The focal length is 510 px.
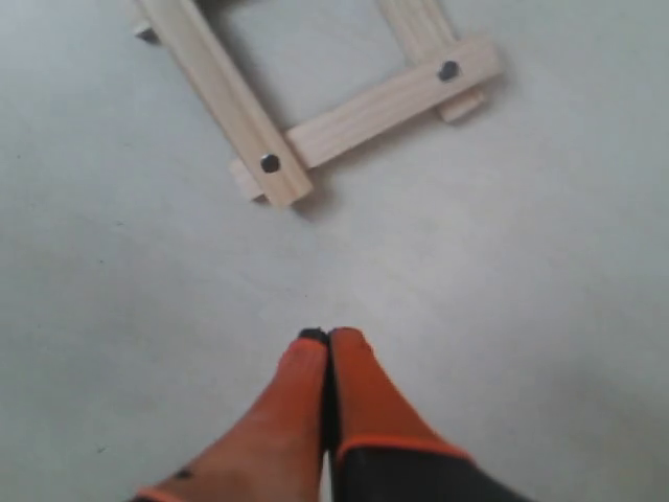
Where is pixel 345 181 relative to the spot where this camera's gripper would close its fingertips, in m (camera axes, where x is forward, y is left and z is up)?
(0.097, -0.006, 0.052)

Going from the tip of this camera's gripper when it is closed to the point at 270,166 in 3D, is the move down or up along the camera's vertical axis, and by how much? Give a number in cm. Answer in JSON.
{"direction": "up", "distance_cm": 5.6}

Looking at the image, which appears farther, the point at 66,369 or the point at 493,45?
the point at 66,369

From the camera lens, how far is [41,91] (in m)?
0.206

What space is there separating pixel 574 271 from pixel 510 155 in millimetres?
59

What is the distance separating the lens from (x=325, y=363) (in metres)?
0.098

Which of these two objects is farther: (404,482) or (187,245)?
(187,245)

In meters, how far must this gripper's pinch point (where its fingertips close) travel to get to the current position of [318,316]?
0.108

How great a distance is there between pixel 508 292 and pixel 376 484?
0.594ft

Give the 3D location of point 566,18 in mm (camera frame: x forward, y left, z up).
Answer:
(206, -92, 83)

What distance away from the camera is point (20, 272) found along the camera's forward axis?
22.1 cm

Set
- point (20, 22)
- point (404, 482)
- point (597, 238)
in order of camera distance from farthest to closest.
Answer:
point (597, 238) → point (20, 22) → point (404, 482)

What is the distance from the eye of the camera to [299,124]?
8.30 inches

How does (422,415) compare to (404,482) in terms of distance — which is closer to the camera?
(404,482)

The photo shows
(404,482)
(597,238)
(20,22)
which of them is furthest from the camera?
(597,238)

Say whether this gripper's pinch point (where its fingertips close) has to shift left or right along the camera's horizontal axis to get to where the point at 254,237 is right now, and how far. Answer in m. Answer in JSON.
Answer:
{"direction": "left", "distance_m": 0.033}

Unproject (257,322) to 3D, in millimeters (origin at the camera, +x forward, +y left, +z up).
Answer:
(228, 33, -41)

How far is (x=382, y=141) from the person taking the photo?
0.702 ft

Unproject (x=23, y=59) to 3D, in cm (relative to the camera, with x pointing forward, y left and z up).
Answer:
(20.4, 12.1, 6.7)

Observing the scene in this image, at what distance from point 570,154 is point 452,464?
182 millimetres

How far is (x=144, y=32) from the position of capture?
199 millimetres

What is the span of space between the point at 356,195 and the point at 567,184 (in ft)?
0.291

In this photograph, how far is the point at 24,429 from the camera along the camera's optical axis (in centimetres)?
23.5

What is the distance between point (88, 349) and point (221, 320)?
0.060 meters

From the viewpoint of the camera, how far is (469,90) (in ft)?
0.670

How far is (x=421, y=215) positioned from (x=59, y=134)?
152 mm

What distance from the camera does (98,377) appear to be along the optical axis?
231 mm
